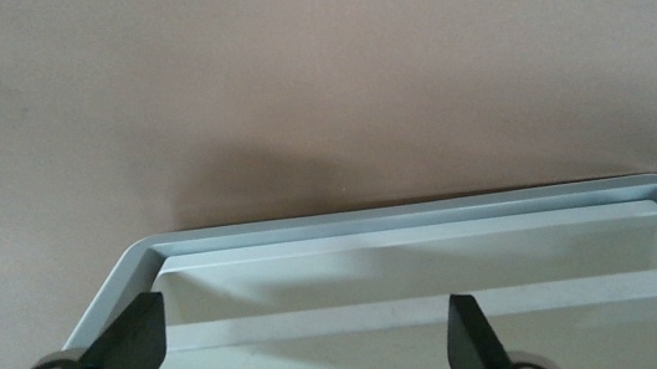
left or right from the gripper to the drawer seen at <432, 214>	right
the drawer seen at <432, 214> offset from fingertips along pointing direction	7.9 cm
